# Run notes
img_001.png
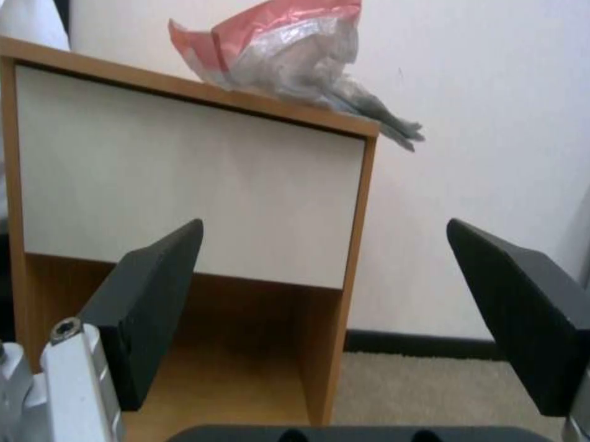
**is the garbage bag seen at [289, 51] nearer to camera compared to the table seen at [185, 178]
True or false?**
True.

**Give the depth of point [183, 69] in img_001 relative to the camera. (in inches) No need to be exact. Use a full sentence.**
The picture puts point [183, 69] in img_001 at a depth of 24 in.

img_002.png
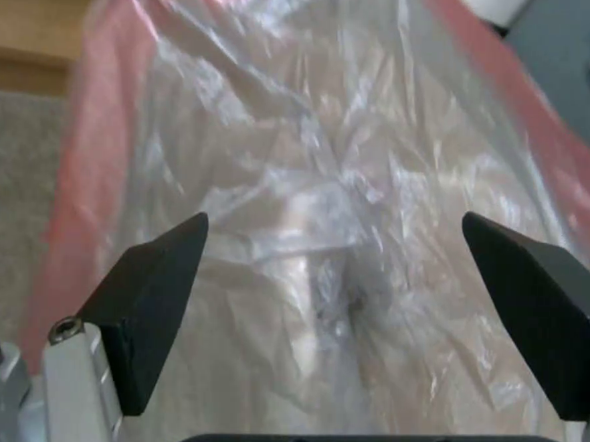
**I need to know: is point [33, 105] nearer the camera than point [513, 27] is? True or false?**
True.

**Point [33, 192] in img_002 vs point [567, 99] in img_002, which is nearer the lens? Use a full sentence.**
Of point [567, 99] in img_002 and point [33, 192] in img_002, the one nearer the lens is point [33, 192] in img_002.

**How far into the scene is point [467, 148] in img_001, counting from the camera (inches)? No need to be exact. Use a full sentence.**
Point [467, 148] in img_001 appears at a camera distance of 28 in.

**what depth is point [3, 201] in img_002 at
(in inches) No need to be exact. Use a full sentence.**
The depth of point [3, 201] in img_002 is 14 in.

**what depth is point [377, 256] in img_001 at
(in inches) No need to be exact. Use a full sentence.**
Point [377, 256] in img_001 has a depth from the camera of 29 in.

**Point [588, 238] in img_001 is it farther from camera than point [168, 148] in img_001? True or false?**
True.

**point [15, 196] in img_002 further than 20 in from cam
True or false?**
False.

